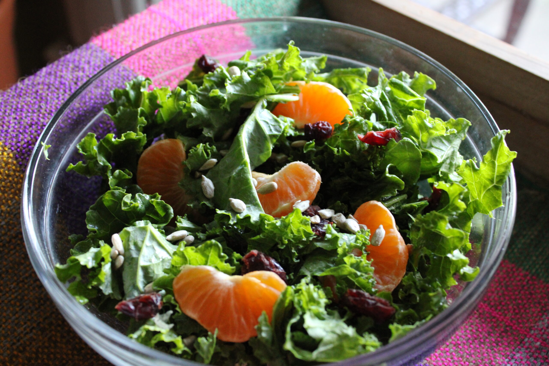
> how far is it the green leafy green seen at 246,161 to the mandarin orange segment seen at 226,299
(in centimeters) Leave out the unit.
7.6
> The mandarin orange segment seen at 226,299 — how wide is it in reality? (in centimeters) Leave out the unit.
2.4
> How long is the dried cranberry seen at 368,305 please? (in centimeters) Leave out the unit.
2.0
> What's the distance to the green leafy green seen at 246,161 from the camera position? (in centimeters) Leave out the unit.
33.4
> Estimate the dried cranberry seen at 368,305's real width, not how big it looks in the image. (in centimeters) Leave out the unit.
0.8
